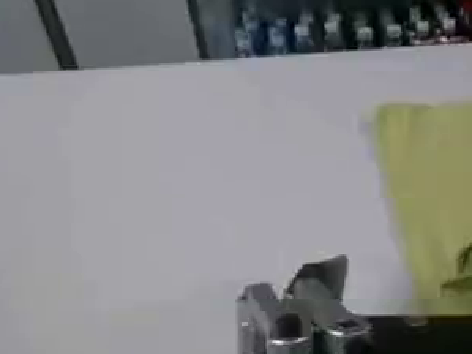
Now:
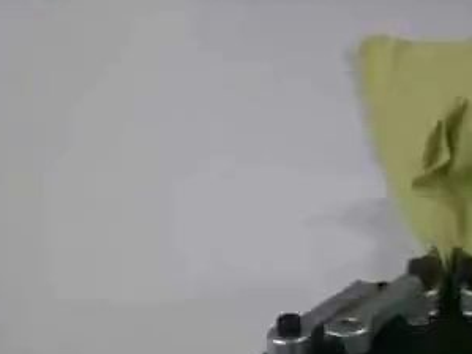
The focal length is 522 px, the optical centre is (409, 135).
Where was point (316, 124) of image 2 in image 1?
[336, 208]
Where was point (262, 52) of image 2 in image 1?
[275, 128]
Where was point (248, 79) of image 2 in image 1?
[263, 161]
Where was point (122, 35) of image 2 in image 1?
[134, 119]
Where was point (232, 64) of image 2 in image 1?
[246, 143]
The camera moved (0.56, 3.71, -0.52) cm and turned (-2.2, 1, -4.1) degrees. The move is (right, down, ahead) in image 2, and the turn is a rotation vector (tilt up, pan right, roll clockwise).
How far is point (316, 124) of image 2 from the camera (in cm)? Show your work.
Same point in image 1: (336, 208)
Lens distortion: small
With the camera's turn undone = (336, 208) rotated by (2.2, -1, 4.1) degrees = (323, 182)
Shift in y = 182 - 124 = 58 px
Pixels from centre = 182 - 135 = 47 px
Depth = (focal length * move down - pixels from centre * move ahead) / shift = (522 * 3.71 - 47 * (-0.52)) / 58 = (1936.62 - (-24.44)) / 58 = 1961.06 / 58 = 33.8 cm
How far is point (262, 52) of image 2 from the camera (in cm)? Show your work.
Same point in image 1: (275, 128)
Lens distortion: small
With the camera's turn undone = (275, 128) rotated by (2.2, -1, 4.1) degrees = (267, 98)
Shift in y = 98 - 52 = 46 px
Pixels from centre = 98 - 135 = -37 px
Depth = (focal length * move down - pixels from centre * move ahead) / shift = (522 * 3.71 - (-37) * (-0.52)) / 46 = (1936.62 - 19.24) / 46 = 1917.38 / 46 = 41.7 cm
